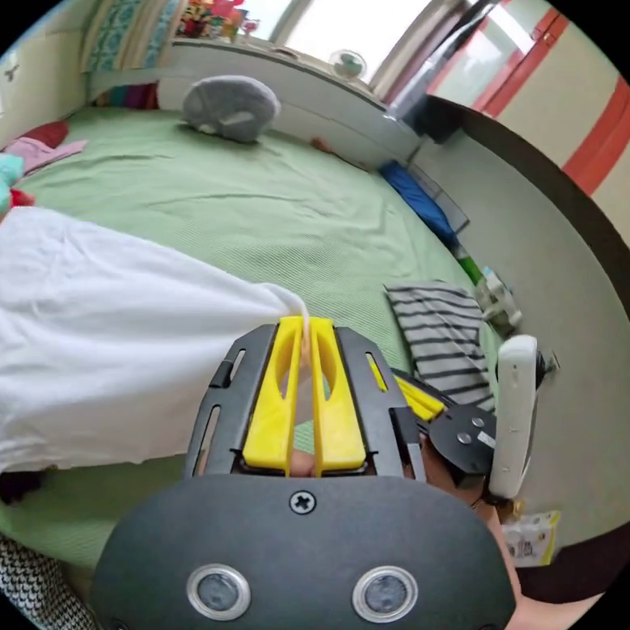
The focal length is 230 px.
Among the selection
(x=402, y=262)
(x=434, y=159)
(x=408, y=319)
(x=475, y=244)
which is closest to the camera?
(x=408, y=319)

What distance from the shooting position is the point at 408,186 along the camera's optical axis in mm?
1353

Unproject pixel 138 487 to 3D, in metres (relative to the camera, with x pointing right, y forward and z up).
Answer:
(-0.215, 0.170, -0.207)

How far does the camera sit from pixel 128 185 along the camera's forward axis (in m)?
0.41

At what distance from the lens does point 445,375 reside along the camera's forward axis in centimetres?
41.0

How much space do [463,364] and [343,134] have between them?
5.338ft

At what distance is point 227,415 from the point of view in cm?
6.9

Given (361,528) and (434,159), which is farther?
(434,159)

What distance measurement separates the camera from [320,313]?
1.446 ft

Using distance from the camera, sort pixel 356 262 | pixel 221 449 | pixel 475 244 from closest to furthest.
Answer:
pixel 221 449 < pixel 356 262 < pixel 475 244

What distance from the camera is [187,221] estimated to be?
424 mm

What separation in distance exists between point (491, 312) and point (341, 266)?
2.632ft

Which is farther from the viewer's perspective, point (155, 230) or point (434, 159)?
point (434, 159)

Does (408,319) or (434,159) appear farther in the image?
(434,159)

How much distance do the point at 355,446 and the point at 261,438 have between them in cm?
3.0

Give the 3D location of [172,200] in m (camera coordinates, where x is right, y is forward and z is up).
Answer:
(-0.337, 0.440, 0.282)

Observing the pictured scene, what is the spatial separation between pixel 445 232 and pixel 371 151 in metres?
0.86

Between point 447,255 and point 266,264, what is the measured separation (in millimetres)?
1071

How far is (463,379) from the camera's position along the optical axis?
416 mm

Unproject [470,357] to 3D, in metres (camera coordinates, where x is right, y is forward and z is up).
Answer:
(0.370, 0.458, -0.095)

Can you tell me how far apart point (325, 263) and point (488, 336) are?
0.77 meters

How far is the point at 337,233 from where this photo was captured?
2.115 ft

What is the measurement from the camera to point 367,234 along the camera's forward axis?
0.73m
